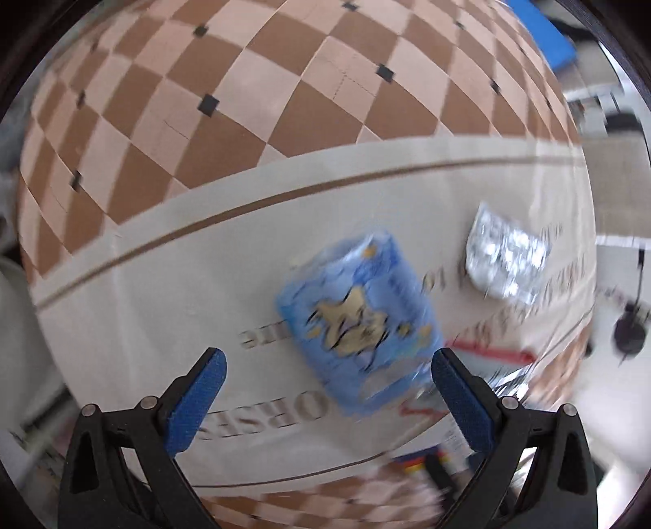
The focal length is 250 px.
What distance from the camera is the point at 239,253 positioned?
5.57 inches

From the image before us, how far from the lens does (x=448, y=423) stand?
0.212 metres

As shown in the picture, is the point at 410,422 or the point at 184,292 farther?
the point at 410,422

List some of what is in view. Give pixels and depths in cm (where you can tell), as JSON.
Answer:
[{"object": "table", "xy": [244, 102], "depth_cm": 14.5}, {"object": "crumpled blue wrapper", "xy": [358, 326]}, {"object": "silver foil packet", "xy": [505, 252]}]

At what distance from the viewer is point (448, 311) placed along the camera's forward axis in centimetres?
18.3

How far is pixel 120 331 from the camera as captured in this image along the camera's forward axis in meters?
0.132

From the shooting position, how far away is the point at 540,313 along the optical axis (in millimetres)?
213

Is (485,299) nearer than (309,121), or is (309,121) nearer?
(309,121)

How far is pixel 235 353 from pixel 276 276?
2.38 inches

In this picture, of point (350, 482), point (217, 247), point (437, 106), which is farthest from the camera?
point (350, 482)

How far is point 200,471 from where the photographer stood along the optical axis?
16.9 centimetres

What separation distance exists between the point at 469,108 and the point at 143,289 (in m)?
0.310

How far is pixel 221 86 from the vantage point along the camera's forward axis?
0.138 m

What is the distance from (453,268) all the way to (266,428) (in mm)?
196

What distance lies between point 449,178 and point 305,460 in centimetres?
27.4

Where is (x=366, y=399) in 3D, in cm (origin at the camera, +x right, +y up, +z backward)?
(3.0, -10.1, -18.3)

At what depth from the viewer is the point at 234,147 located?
151mm

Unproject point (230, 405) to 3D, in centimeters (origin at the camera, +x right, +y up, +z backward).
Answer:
(-7.5, -9.9, -16.1)
